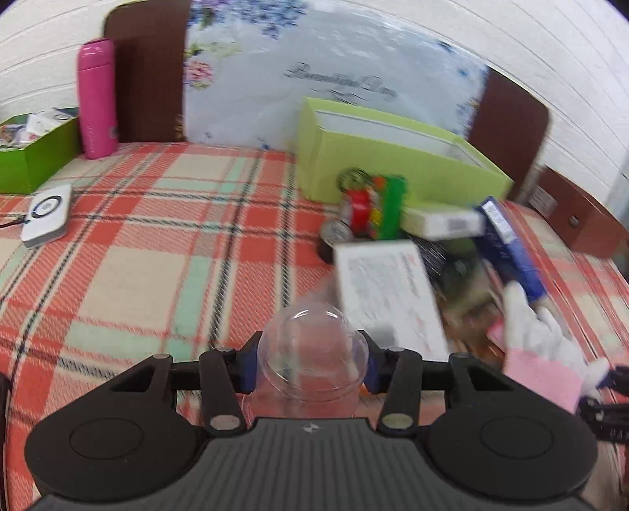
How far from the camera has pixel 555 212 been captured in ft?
1.514

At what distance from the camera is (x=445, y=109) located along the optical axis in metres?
0.406

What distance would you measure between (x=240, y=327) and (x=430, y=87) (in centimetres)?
45.1

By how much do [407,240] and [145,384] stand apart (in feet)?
0.795

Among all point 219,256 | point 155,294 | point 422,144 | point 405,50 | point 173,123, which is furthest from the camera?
point 422,144

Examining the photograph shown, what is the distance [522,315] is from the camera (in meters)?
0.186

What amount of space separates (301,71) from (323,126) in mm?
93

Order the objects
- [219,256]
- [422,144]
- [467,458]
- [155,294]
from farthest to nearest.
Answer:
[422,144] → [219,256] → [155,294] → [467,458]

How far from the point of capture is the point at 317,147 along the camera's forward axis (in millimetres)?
285

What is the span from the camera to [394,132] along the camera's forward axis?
420 mm

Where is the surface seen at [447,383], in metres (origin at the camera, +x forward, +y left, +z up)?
(0.085, -0.046, -0.040)

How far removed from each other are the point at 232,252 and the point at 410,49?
0.400 metres

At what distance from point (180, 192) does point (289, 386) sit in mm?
265

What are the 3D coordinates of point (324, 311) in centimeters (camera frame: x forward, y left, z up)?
(14.7, -0.7, -2.3)

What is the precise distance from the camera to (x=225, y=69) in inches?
13.66

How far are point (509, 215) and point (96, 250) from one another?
61.3cm

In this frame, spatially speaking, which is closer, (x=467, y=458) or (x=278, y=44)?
(x=467, y=458)

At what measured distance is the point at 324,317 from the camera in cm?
14.5

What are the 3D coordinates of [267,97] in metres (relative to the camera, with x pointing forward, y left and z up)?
(0.388, 0.065, 0.256)

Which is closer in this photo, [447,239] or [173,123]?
[447,239]

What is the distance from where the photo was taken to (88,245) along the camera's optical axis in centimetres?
21.5

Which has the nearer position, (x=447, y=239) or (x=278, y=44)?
(x=447, y=239)

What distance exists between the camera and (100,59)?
0.830 feet
